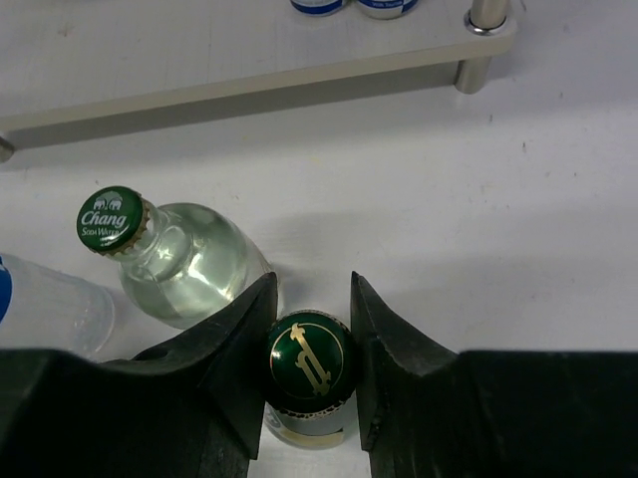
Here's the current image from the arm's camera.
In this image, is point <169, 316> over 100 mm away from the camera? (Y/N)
Y.
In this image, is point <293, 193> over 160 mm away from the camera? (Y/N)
Y.
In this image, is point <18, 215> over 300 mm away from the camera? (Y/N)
Y.
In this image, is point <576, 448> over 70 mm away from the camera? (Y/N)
N.
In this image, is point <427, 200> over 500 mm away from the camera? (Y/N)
N.
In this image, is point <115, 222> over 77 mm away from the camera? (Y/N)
Y.
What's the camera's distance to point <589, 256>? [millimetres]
279 mm.
